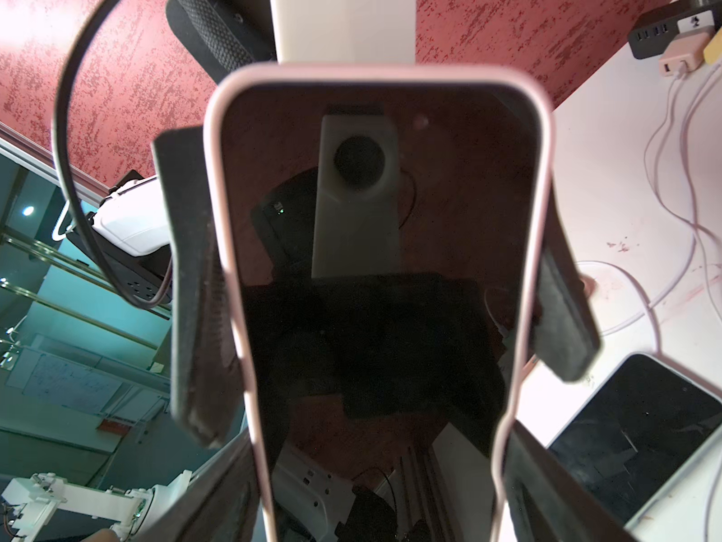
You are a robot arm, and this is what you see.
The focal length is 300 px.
- Is the gap between the camera and point (553, 52) smaller than 300 millimeters? Return a boolean.
= false
- Depth to point (503, 452), please. Give it in millimeters. Just the number.
= 80
- how far apart point (687, 224) and point (115, 230)
Give it in millimeters. Just the number.
= 600
- Find the distance between point (687, 224) and the camera. Give it in millimeters. Just the number.
= 298
- Range to point (115, 230), in millimeters? Just the number.
= 330
- How far away does point (234, 27) sit from the point where this was shot, in millimeters? Just the number.
= 174
